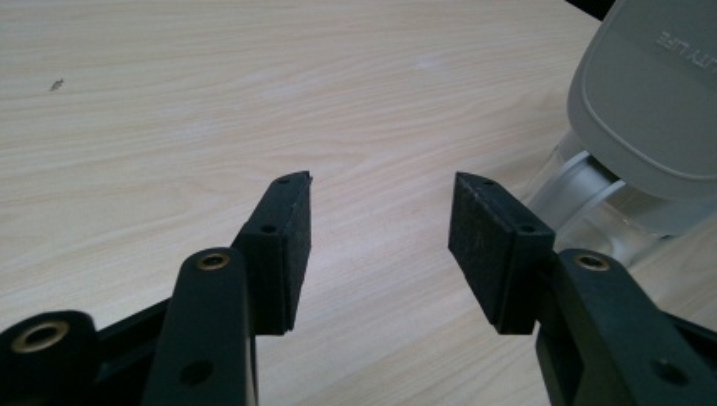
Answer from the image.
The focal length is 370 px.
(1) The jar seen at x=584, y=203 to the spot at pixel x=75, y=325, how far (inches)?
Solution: Approx. 7.1 inches
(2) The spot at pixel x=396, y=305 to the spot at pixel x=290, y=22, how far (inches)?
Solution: Approx. 12.9 inches
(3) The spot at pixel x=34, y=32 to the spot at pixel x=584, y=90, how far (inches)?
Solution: Approx. 16.2 inches
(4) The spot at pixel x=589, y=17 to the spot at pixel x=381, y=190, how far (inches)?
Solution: Approx. 21.2 inches
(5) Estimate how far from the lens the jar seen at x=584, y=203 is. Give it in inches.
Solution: Approx. 6.4 inches
